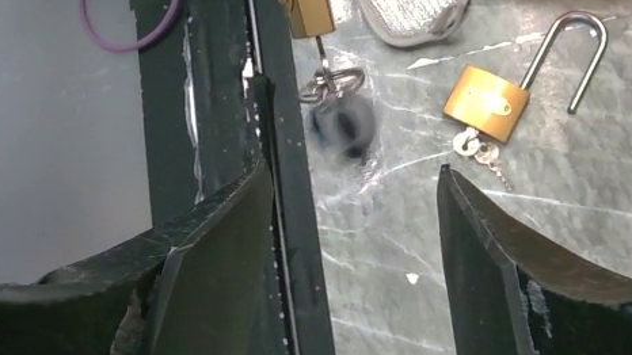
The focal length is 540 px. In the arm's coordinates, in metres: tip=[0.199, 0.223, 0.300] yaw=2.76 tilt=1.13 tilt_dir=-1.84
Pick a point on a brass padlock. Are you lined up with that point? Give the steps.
Brass padlock: at (304, 0)
Going straight down, the gripper lands at: (456, 224)
Error right in the picture: about -0.005 m
Error up in the picture: about 0.044 m
Picture right, in the arm's axes = (cos(yaw), sin(yaw)) = (cos(2.76), sin(2.76)) = (-0.928, 0.372)
Picture up, in the arm's axes = (-sin(yaw), cos(yaw)) = (-0.372, -0.928)
Move = error right * picture right + error up * picture up = -0.005 * (-0.928, 0.372) + 0.044 * (-0.372, -0.928) = (-0.012, -0.043) m
Goal = tip + move = (0.199, 0.223) + (-0.012, -0.043) = (0.187, 0.180) m
Length of the move = sqrt((-0.012)^2 + (-0.043)^2) = 0.045 m
Lined up (within 0.02 m)? 0.045 >= 0.02, so no
